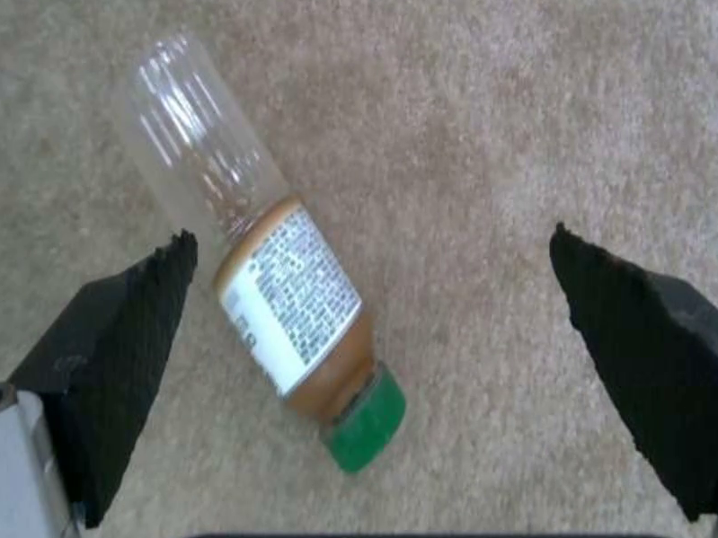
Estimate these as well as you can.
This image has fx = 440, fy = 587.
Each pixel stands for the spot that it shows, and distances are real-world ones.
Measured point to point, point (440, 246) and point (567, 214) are 7.9 centimeters apart.
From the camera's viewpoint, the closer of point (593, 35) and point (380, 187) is point (380, 187).
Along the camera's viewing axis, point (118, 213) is 19.9 centimeters out.
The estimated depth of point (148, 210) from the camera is 20.3 centimeters.
